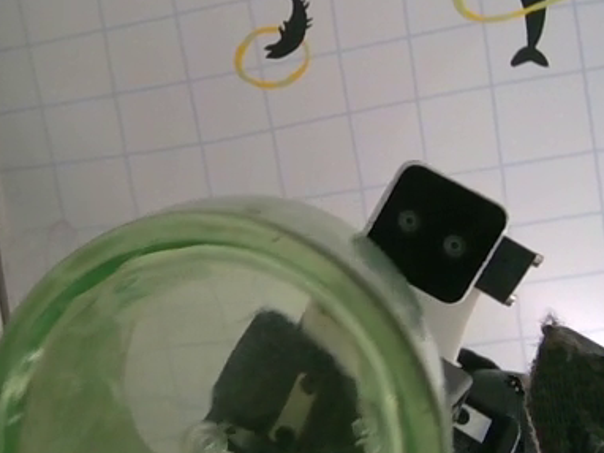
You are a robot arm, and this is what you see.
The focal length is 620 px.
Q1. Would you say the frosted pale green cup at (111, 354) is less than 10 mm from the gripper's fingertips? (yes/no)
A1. No.

